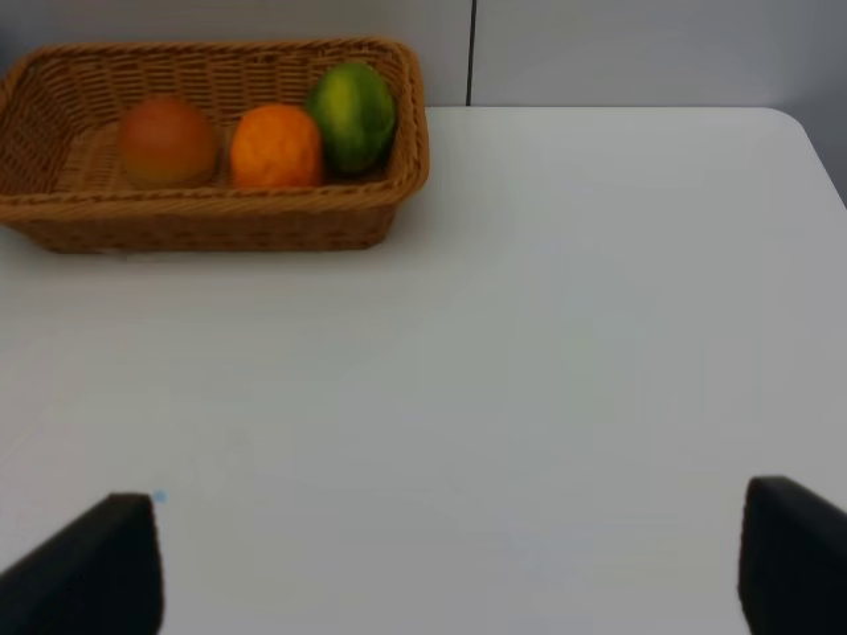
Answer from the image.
If the left and right halves of the photo were swapped, would the orange seen at (x=274, y=152) end up in the left half? No.
Which half, bottom or top, does the orange seen at (x=274, y=152) occupy after the frame is given a three-quarter turn clockwise? Bottom.
